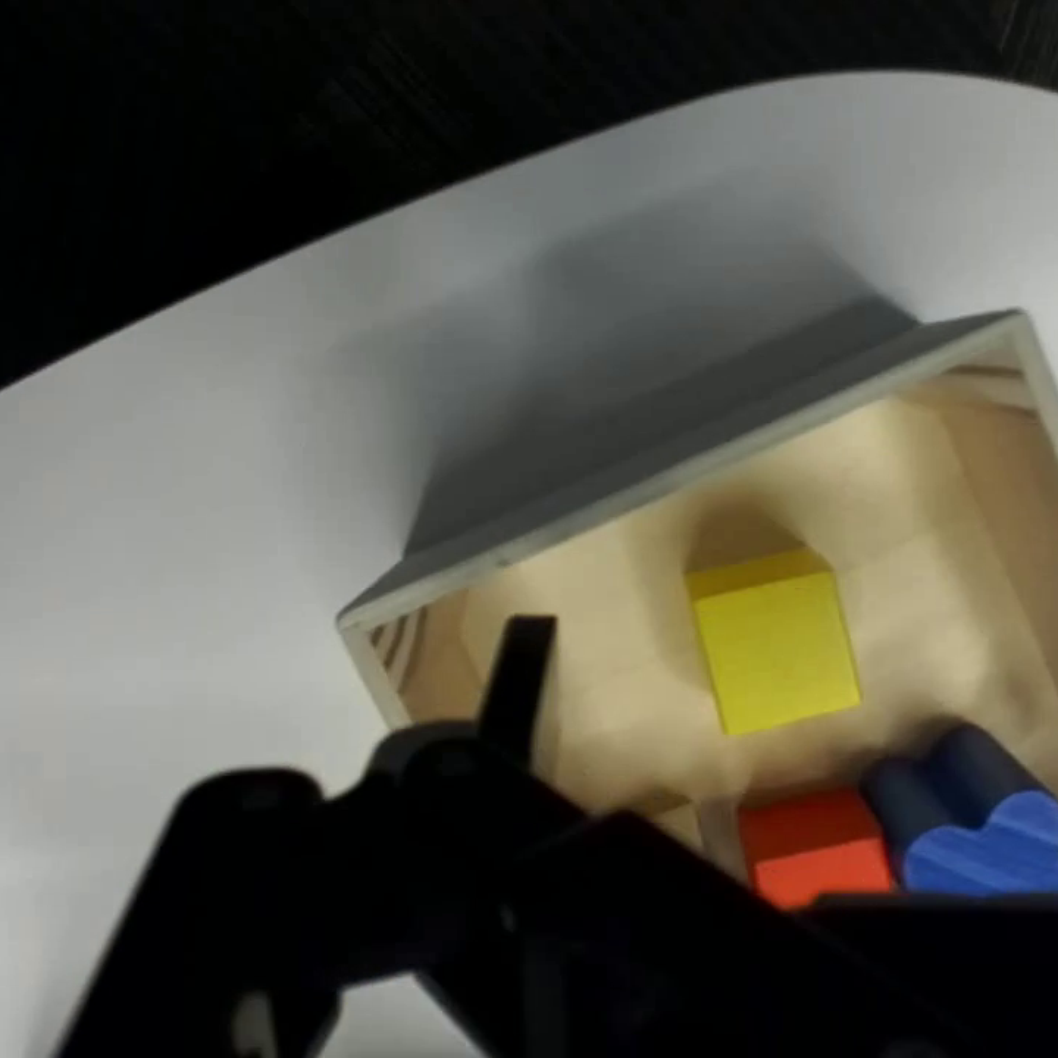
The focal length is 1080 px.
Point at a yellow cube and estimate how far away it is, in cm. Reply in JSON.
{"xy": [770, 622], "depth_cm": 22.2}
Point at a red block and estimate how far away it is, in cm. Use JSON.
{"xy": [810, 835], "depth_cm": 23.6}
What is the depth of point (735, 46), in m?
0.940
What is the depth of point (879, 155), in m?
0.239
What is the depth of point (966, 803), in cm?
22.9
